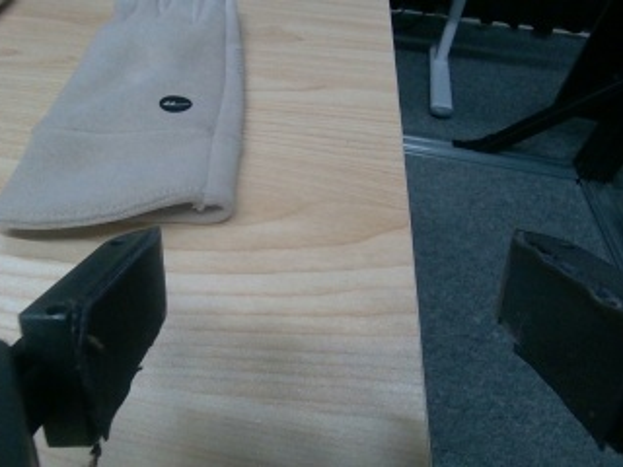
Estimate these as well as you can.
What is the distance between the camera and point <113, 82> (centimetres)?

20.6 centimetres

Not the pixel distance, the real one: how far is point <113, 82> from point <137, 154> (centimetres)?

6.3 centimetres

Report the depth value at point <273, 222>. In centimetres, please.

16.6 centimetres

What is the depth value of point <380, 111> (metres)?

0.231 metres

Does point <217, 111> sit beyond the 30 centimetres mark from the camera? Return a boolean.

false

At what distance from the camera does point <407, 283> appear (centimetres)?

15.3 centimetres

